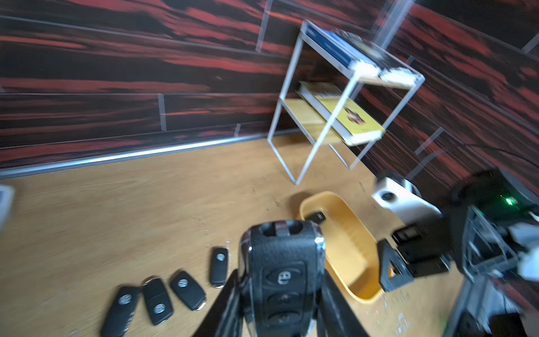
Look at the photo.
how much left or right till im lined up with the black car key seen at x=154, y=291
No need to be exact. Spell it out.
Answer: two hundred seven millimetres left
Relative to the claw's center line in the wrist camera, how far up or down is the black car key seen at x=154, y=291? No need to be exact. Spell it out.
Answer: two hundred twenty-eight millimetres down
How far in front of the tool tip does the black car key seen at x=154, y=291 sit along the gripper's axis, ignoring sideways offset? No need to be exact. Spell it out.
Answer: one hundred thirty-six millimetres
